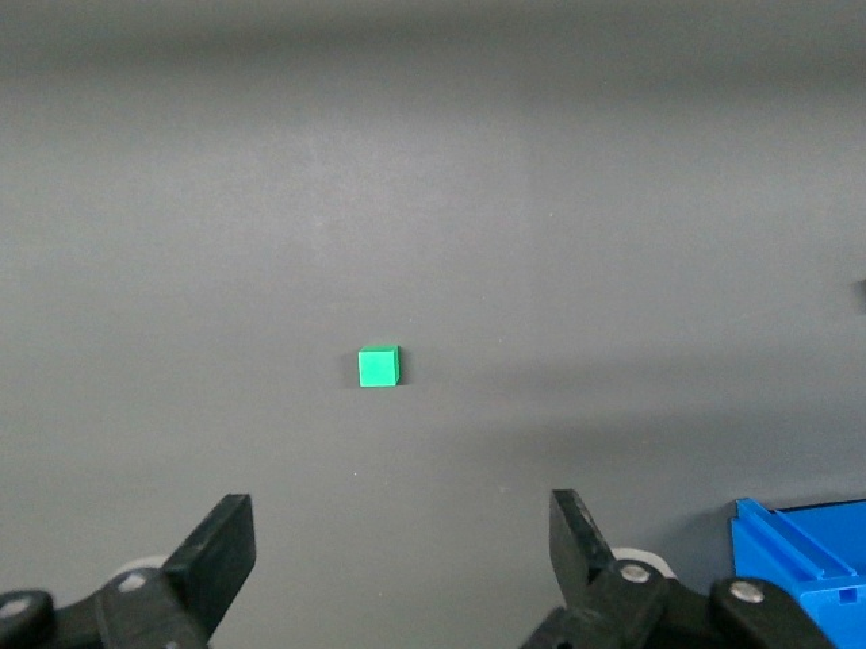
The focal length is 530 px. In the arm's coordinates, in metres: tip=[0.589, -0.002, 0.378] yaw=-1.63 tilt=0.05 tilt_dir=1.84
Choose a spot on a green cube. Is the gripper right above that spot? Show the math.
Green cube: at (376, 367)
Going straight down, the gripper lands at: (445, 351)
Offset right in the image ~ -0.068 m
Offset up in the image ~ -0.012 m
Image right, in the arm's axes = (cos(yaw), sin(yaw)) = (cos(-1.63), sin(-1.63)) = (-0.059, -0.998)
Image up, in the arm's axes = (-sin(yaw), cos(yaw)) = (0.998, -0.059)
Move = offset right * image right + offset up * image up = -0.068 * (-0.059, -0.998) + (-0.012) * (0.998, -0.059) = (-0.008, 0.069) m
Target = tip + move = (0.589, -0.002) + (-0.008, 0.069) = (0.581, 0.067) m
Length of the move = sqrt((-0.008)**2 + 0.069**2) = 0.069 m
Lined up (within 0.02 m)? 0.069 >= 0.02, so no
